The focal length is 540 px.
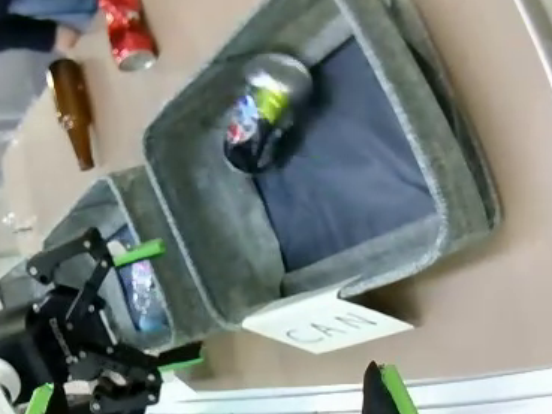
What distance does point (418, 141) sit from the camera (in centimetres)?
33.6

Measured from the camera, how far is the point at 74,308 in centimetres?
38.7

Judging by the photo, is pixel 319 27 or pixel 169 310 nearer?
pixel 319 27

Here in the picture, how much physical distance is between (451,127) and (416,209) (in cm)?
8.2

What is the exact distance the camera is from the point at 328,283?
0.51m

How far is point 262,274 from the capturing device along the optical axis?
1.866 ft

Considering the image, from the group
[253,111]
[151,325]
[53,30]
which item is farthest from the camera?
[53,30]

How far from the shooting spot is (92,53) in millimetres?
825

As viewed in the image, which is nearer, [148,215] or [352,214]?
[352,214]

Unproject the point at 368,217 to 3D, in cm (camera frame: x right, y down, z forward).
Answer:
(8.3, 0.8, 48.1)

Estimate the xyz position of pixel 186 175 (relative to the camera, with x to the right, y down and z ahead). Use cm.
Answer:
(-9.4, -3.4, 56.8)

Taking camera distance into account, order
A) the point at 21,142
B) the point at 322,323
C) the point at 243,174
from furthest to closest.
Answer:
the point at 21,142, the point at 243,174, the point at 322,323

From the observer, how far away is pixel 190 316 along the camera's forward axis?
60.6cm

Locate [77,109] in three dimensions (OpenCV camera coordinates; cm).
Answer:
(-31.2, -16.1, 82.3)

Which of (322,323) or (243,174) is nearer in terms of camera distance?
(322,323)

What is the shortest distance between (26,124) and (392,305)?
912mm

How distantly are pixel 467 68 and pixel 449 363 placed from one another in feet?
0.79

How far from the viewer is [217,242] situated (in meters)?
0.57

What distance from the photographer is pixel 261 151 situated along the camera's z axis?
523 millimetres

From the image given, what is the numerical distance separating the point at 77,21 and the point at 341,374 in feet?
2.31

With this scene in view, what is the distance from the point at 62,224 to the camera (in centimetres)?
74.2

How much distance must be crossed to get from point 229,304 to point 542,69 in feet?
1.20
